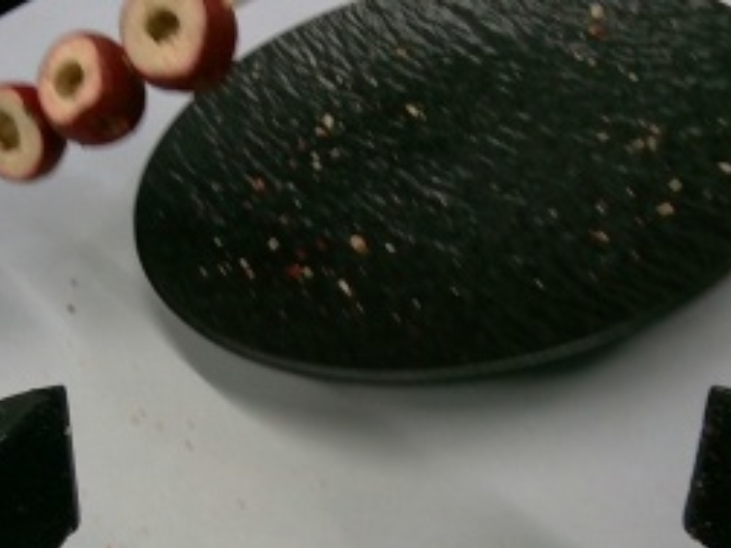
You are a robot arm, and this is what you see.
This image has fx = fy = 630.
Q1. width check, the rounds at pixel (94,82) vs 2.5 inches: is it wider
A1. no

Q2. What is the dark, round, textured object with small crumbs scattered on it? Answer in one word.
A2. Plate

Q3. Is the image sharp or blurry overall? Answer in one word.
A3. Blurry

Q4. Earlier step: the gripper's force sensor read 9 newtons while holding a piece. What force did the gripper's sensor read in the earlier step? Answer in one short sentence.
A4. The sensor read 9 newtons.

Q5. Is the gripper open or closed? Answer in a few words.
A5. The gripper is open.

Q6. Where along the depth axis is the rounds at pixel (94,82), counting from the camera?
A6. The range from the camera to the rounds at pixel (94,82) is 6.9 inches.

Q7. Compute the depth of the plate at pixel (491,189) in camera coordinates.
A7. The plate at pixel (491,189) has a depth from the camera of 7.8 inches.

